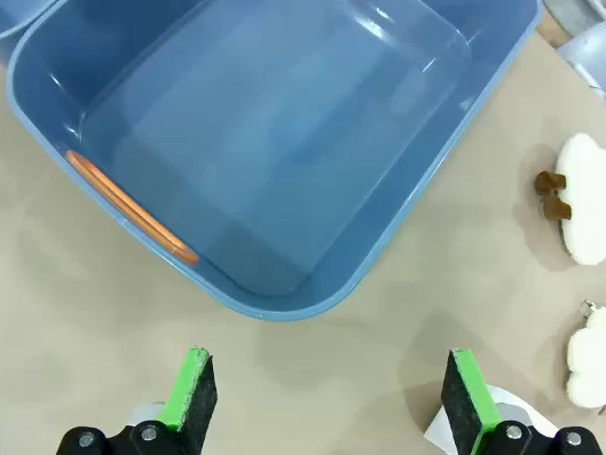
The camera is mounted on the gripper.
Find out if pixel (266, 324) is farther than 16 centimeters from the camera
yes
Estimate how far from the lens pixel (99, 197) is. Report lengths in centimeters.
16.1 centimeters
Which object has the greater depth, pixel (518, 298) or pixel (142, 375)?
pixel (518, 298)
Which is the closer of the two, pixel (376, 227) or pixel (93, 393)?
pixel (376, 227)
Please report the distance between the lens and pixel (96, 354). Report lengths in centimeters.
23.1 centimeters
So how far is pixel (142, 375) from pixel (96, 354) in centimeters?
3.3 centimeters
